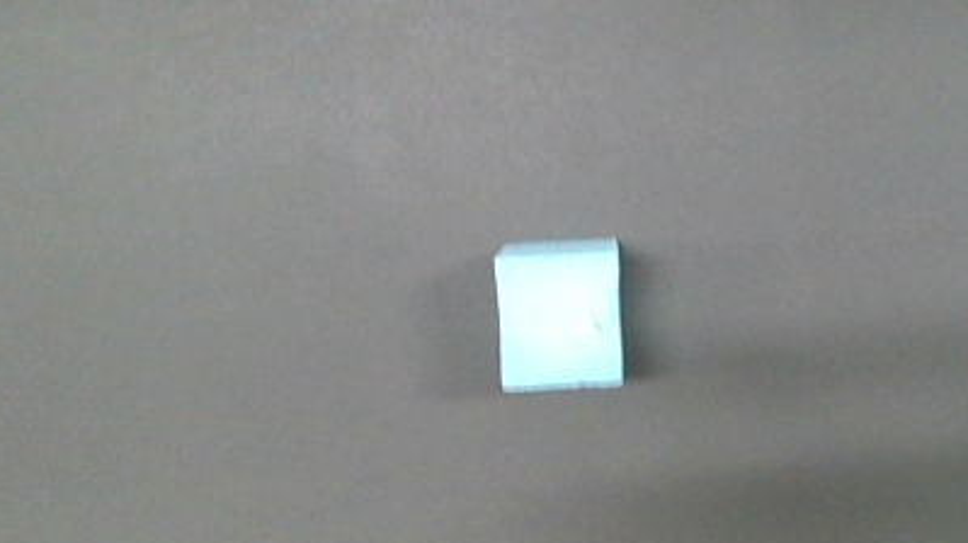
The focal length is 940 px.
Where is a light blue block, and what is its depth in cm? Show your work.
Position in the image: (561, 316)
Edge pixels: (556, 243), (564, 389)
Size in pixels = √((564 - 556)² + (389 - 243)²) = 146 px
Actual size ≈ 6.9 cm
Depth = focal length × actual size / size in pixels = 940 × 6.9 / 146 = 44.4 cm
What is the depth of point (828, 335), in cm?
49.4
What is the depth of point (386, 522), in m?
0.519
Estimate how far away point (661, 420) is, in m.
0.505
